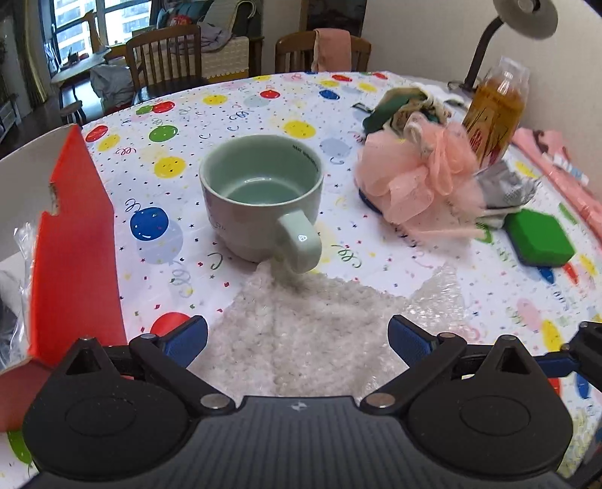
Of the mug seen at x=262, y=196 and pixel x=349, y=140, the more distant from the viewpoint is pixel x=349, y=140.
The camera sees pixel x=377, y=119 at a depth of 12 in.
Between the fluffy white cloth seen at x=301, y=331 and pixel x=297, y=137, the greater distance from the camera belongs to pixel x=297, y=137.
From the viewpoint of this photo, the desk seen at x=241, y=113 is 15 in away.
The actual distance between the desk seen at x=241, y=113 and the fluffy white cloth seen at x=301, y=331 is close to 13 in.
